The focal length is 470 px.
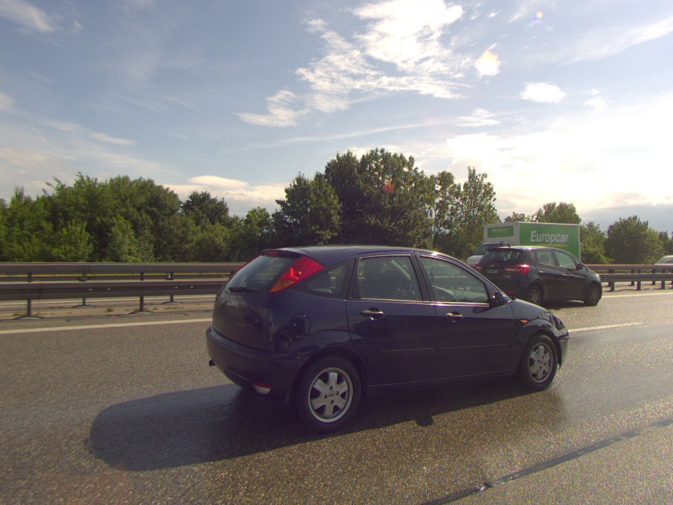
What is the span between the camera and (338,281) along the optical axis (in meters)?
4.97

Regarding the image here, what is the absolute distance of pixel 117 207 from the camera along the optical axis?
51166 millimetres

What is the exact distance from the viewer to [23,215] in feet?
157

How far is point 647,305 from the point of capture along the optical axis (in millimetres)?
12862

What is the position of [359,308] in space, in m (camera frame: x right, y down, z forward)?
(0.19, 0.44, 3.77)

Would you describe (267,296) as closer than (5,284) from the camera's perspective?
Yes

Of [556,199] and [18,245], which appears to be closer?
[18,245]

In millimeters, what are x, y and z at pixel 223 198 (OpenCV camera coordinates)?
(-17925, -8267, 73825)

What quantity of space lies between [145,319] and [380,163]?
42.2m

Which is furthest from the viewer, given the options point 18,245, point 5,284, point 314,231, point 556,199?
point 556,199

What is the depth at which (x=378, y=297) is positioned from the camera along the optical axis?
13.1 ft

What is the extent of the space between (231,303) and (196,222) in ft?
192

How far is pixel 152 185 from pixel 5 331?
216ft

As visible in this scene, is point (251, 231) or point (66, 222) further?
point (66, 222)

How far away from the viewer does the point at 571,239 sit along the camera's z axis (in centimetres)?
3000

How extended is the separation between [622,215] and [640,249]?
17.1 feet

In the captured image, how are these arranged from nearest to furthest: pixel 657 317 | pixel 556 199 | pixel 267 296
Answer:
1. pixel 267 296
2. pixel 657 317
3. pixel 556 199

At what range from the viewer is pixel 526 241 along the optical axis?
2817 centimetres

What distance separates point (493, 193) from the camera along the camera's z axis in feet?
169

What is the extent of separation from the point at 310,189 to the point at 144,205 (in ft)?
83.3

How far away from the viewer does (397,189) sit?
146 ft

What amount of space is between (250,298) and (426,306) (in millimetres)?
1669

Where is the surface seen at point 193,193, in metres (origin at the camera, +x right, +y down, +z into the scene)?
(-22.24, -8.85, 72.24)
